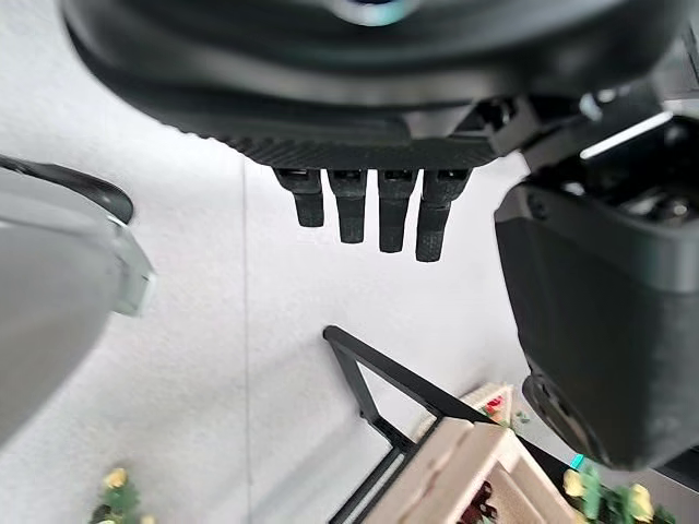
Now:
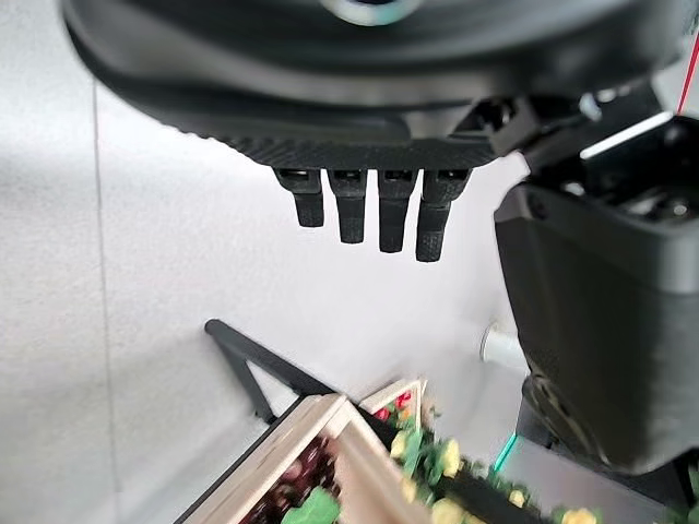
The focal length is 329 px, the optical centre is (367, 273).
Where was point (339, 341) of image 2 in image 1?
[433, 344]
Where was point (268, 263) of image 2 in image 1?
[376, 270]
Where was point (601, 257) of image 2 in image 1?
on the gripper
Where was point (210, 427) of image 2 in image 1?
[323, 426]
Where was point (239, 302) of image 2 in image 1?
[351, 309]
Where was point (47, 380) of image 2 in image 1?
[200, 384]
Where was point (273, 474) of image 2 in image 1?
[455, 508]
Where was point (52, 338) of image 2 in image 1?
[205, 347]
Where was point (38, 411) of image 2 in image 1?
[192, 412]
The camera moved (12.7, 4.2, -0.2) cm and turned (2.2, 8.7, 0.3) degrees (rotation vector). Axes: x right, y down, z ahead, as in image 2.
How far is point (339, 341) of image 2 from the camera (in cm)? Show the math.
Match in image 1: (433, 344)
Lens distortion: small
With the camera's turn undone = (433, 344) rotated by (-2.2, -8.7, -0.3) degrees = (383, 356)
Parallax in x = 383 − 339 = 44 px
Pixels from centre = 383 − 367 = 16 px
Depth = (focal length × move right − pixels from centre × move ahead) ÷ parallax = (329 × 12.7 − 16 × (-0.2)) ÷ 44 = (4178.3 − (-3.2)) ÷ 44 = 4181.5 ÷ 44 = 95.0 cm
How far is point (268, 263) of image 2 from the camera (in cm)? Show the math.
Match in image 1: (376, 270)
Lens distortion: small
With the camera's turn undone = (376, 270) rotated by (-2.2, -8.7, -0.3) degrees = (326, 283)
Parallax in x = 326 − 268 = 58 px
Pixels from centre = 326 − 367 = -41 px
Depth = (focal length × move right − pixels from centre × move ahead) ÷ parallax = (329 × 12.7 − (-41) × (-0.2)) ÷ 58 = (4178.3 − 8.2) ÷ 58 = 4170.1 ÷ 58 = 71.9 cm
